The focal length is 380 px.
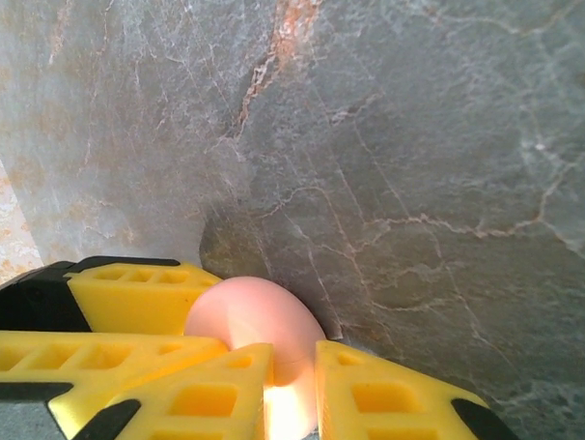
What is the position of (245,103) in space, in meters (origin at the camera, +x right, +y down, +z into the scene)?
(-0.012, -0.030, 0.097)

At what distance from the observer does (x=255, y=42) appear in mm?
87

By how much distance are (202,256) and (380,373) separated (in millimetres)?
92

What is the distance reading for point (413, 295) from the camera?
0.261 ft

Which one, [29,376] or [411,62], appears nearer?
[411,62]

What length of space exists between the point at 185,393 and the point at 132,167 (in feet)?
0.406

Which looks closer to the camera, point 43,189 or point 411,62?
point 411,62

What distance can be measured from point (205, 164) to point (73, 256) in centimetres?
28.0

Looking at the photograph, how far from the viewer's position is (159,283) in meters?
0.130

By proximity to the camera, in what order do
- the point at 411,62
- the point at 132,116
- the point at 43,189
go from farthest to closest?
the point at 43,189, the point at 132,116, the point at 411,62

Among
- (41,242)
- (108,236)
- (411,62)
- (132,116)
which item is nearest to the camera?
(411,62)

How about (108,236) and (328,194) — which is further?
(108,236)

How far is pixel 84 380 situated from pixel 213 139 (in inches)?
2.77

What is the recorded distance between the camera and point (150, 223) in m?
0.175

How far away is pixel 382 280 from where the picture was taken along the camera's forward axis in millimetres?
84

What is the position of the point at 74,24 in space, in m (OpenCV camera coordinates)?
(-0.094, -0.084, 0.160)

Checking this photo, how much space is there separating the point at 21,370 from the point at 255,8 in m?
0.097

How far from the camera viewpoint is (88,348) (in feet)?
0.305

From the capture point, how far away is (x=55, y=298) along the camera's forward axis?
12.6cm

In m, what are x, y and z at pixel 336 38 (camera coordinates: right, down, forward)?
(0.008, -0.035, 0.072)

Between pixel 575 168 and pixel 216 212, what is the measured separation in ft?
0.326

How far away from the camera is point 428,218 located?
0.071 metres

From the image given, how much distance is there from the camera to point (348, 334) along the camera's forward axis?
99mm
